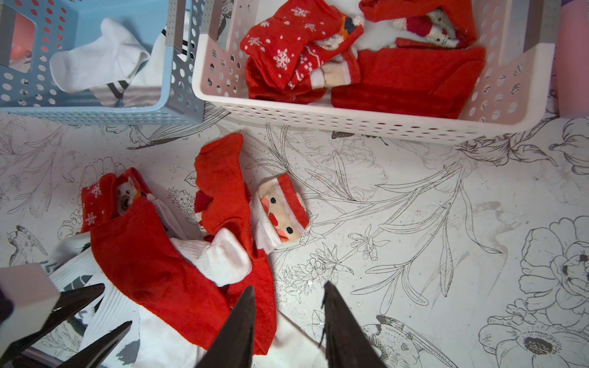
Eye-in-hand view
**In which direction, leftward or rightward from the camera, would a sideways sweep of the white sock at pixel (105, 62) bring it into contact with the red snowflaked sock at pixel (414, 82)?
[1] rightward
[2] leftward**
[1]

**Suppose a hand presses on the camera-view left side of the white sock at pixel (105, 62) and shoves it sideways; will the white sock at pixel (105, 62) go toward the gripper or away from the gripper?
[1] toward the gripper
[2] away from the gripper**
[1]

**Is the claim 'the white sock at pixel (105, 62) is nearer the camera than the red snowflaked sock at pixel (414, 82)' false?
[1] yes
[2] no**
[1]

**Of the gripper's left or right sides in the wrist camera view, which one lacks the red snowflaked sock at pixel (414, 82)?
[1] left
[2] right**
[1]

